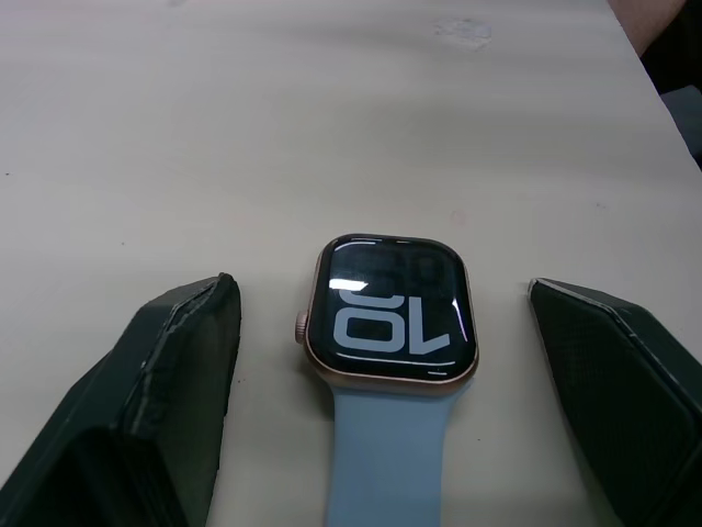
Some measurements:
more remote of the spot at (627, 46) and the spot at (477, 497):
The spot at (627, 46).
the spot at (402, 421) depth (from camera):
8.1 centimetres.
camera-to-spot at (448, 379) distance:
7.9 centimetres.
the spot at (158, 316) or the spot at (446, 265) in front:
The spot at (158, 316).
